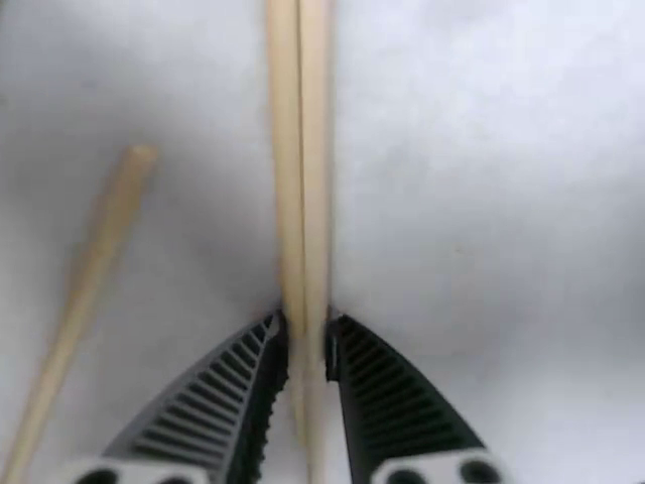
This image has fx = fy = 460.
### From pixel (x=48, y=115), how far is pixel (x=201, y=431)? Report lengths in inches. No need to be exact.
Roughly 3 inches in a straight line.

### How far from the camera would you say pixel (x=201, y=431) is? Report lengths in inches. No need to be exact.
Roughly 3 inches from the viewpoint.

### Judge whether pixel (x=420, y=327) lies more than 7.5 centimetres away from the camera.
yep

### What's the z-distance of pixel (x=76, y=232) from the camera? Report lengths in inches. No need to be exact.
4 inches or so.

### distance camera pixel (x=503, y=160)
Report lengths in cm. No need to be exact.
Its depth is about 11 centimetres.

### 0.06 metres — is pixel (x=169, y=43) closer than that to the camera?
nope

